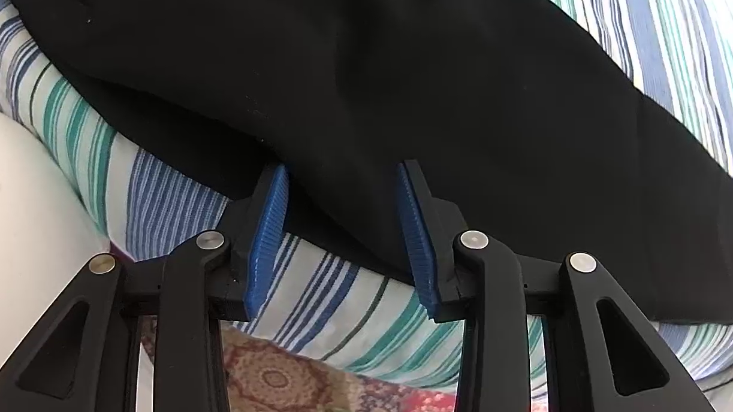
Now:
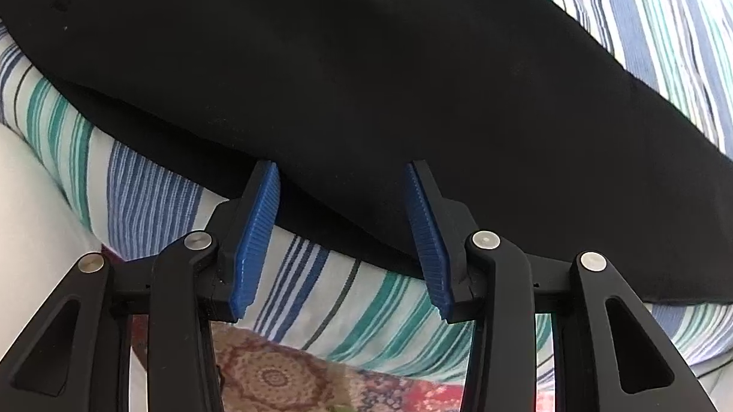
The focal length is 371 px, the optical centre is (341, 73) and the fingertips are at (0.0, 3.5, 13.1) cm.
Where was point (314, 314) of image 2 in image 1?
[339, 328]
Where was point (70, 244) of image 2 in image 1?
[83, 247]
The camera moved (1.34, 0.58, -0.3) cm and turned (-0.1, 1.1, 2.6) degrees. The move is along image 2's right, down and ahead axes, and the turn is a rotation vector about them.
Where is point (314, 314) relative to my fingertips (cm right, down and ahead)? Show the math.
Same point in image 1: (339, 328)
Lens distortion: too large to triangulate
Depth by eye: about 14.0 cm
Right of the camera: about -1.2 cm
Down from the camera: about 10.8 cm
Offset = (right, down, depth) - fingertips = (-1.2, 10.8, 14.0) - (0.0, 3.5, 13.1) = (-1.2, 7.3, 0.9) cm
Between the fingers? no
